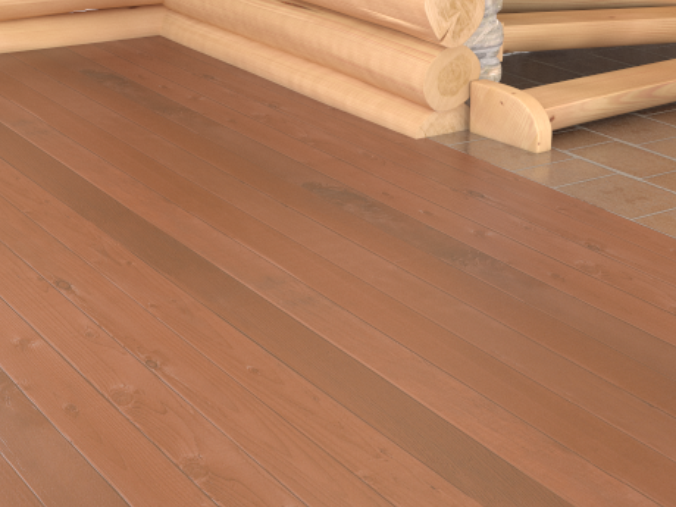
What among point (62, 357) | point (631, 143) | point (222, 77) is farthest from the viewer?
point (222, 77)

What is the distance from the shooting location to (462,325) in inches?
179

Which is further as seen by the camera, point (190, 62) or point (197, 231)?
point (190, 62)

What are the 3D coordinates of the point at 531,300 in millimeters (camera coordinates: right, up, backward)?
(709, -172, -4745)

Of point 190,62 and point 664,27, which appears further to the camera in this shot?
point 190,62

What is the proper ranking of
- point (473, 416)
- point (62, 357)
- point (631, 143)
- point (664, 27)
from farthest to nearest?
point (664, 27) → point (631, 143) → point (62, 357) → point (473, 416)

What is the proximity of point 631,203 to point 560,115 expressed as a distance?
99cm

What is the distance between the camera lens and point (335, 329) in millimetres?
4527

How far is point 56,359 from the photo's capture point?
435cm

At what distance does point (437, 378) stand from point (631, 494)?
872 mm

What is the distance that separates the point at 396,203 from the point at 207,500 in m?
2.51

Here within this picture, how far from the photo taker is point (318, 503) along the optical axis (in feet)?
11.4

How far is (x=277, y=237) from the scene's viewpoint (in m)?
5.40

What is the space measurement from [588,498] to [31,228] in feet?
9.61

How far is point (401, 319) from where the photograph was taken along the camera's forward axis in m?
4.60

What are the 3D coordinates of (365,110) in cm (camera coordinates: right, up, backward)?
(15, 77, -708)

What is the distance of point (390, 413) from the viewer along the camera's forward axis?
3947 mm

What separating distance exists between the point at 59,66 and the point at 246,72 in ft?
3.81

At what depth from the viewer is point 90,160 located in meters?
6.41

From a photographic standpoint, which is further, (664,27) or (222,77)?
(222,77)

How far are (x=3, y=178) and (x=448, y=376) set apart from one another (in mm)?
2837

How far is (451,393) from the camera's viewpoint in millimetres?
4066

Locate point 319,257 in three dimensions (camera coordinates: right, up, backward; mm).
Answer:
(-70, -19, -5171)
